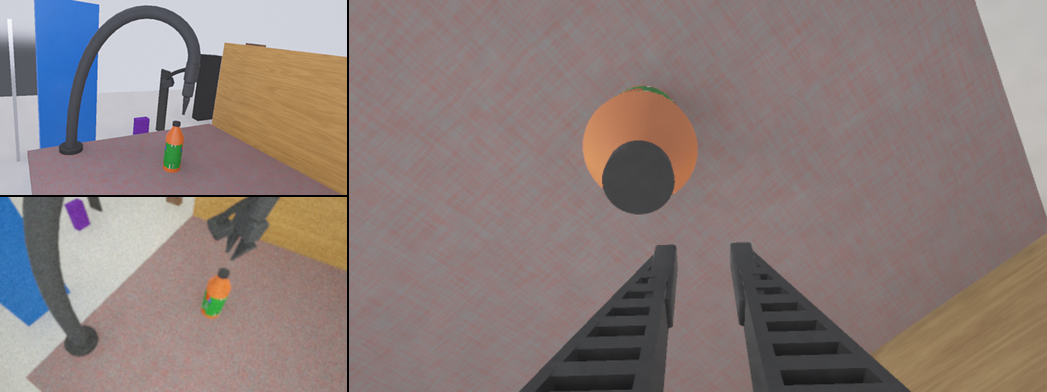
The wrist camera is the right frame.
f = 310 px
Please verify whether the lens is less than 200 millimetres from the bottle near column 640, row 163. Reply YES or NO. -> YES
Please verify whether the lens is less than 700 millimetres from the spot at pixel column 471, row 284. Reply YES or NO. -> YES
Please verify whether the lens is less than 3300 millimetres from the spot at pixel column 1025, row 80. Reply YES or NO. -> YES
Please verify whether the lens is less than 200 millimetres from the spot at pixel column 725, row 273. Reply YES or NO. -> NO
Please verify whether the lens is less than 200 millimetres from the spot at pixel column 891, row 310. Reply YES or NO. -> NO
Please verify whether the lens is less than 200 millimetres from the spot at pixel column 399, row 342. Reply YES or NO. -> NO
